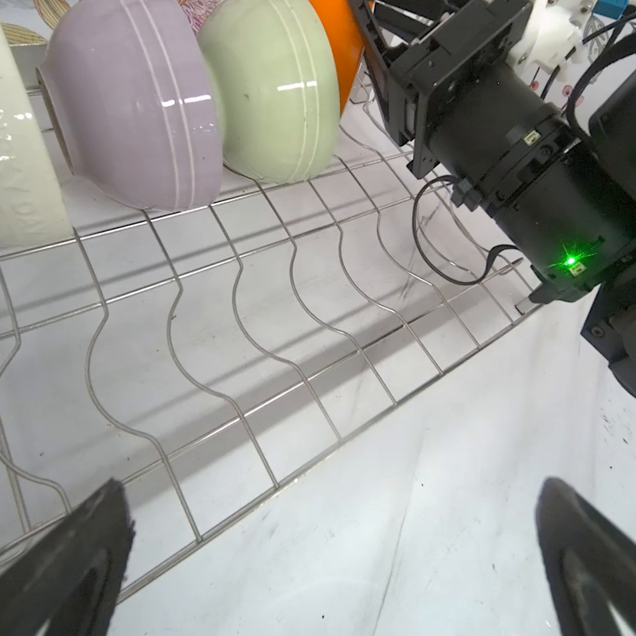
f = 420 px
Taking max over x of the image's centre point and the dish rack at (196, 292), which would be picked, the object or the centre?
the centre
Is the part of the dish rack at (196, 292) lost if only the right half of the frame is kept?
yes
